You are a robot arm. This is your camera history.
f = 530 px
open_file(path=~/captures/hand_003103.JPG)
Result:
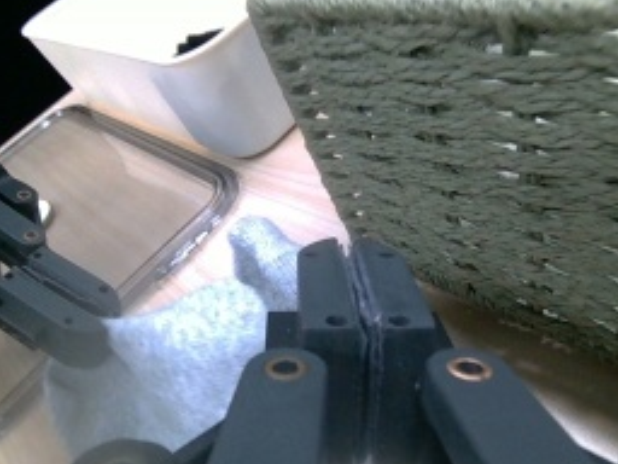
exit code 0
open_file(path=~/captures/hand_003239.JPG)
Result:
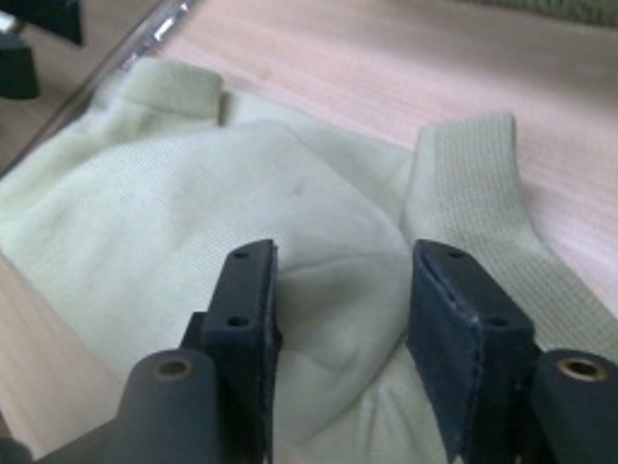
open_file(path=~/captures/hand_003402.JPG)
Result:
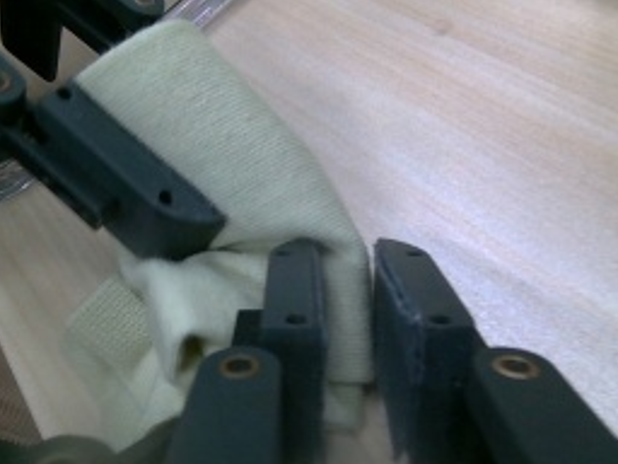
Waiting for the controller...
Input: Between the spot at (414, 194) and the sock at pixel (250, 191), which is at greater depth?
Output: The spot at (414, 194).
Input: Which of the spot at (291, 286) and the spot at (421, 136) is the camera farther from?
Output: The spot at (421, 136).
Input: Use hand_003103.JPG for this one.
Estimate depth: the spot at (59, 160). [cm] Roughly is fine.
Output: 43 centimeters.
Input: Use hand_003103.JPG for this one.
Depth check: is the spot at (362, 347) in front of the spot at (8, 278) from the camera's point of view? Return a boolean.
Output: True
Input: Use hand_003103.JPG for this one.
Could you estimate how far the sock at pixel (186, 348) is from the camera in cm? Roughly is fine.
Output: 17 centimeters.
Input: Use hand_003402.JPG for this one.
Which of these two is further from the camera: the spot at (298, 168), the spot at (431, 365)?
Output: The spot at (298, 168).
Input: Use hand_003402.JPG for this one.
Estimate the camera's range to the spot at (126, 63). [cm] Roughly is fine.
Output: 10 centimeters.
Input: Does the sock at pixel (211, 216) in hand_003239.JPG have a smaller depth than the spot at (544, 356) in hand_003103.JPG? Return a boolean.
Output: True
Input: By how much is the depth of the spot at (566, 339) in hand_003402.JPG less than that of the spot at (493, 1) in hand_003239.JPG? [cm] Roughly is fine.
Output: 6 centimeters.
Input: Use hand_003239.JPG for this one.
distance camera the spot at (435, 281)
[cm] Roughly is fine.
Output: 8 centimeters.
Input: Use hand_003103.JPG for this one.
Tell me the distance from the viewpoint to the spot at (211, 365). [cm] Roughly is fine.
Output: 17 centimeters.
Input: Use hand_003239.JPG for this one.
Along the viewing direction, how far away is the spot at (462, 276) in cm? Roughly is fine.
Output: 8 centimeters.
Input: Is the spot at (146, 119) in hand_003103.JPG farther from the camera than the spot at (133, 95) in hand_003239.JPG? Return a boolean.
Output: True
